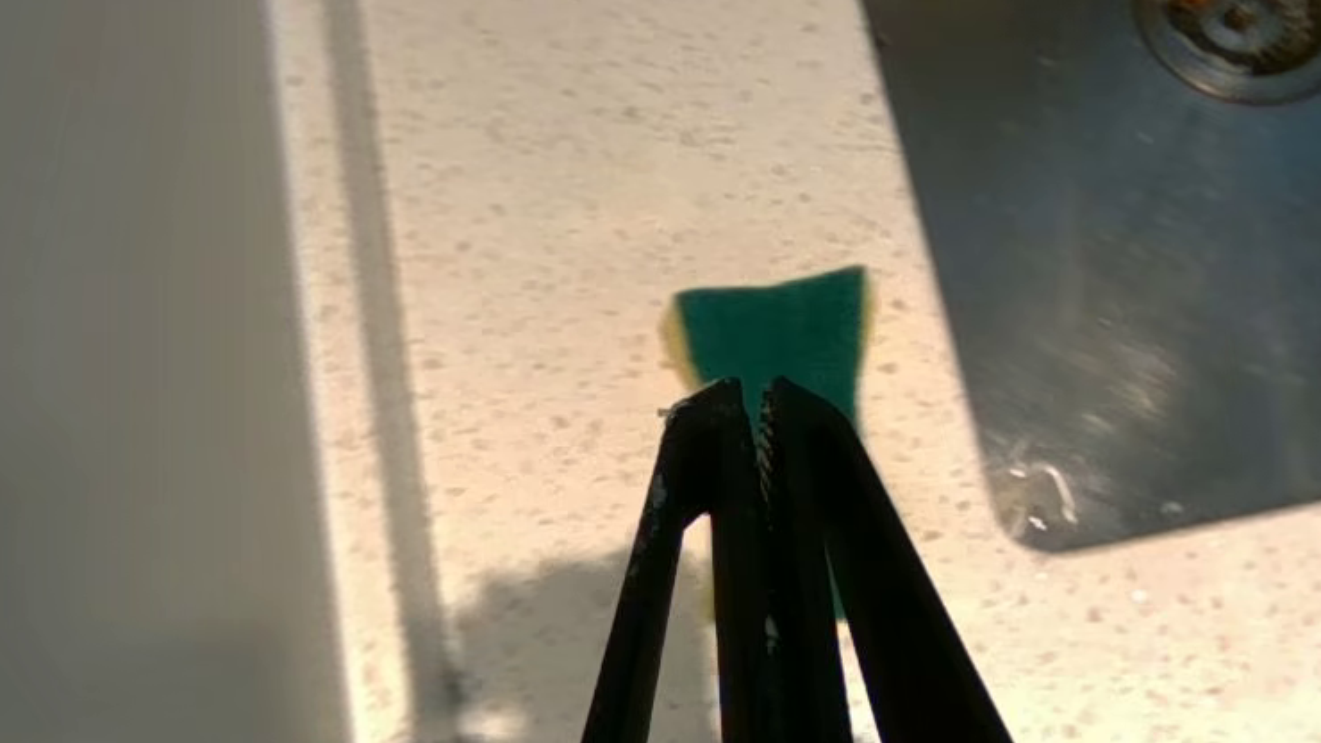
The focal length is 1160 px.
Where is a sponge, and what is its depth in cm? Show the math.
Location: (779, 338)
Opposite edges: (670, 360), (864, 343)
Size in the image = √((864 − 670)² + (360 − 343)²) = 195 px
Physical size ≈ 5.4 cm
Depth = focal length × physical size ÷ size in the image = 1160 × 5.4 ÷ 195 = 32.1 cm
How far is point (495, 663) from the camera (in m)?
0.32
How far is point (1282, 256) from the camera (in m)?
0.56
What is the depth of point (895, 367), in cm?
32.9
